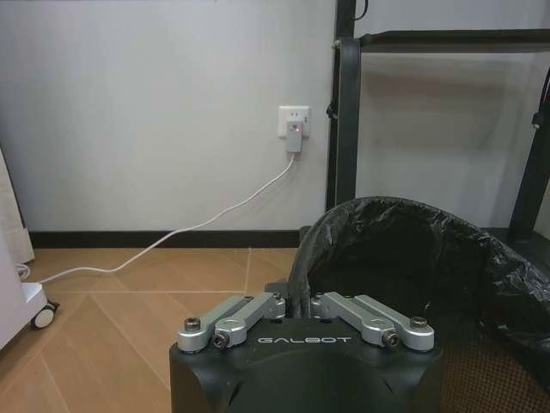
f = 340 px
viewer distance to the wall socket at x=293, y=112:
92.1 cm
measured distance the spot at x=174, y=112 to the wall socket at x=293, y=112:
32.8 cm
the spot at x=516, y=77 camera depth:
89.6 cm
the spot at x=366, y=163 z-depth:
98.9 cm
the spot at x=277, y=109 camera range:
92.5 cm
distance from camera to the spot at x=432, y=177:
100.6 cm
the spot at x=231, y=117 z distance from camera:
93.3 cm
